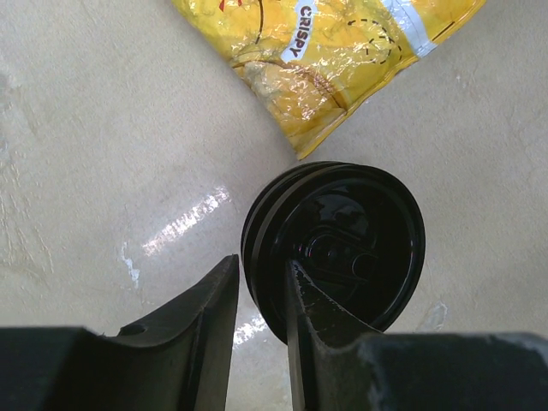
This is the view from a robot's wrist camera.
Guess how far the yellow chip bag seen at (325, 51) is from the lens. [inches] 6.2
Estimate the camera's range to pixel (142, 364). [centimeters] 4.5
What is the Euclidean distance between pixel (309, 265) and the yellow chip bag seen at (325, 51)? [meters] 0.102
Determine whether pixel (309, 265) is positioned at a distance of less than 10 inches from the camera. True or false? true
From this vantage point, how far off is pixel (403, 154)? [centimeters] 19.0
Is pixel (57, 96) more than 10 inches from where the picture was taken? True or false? false
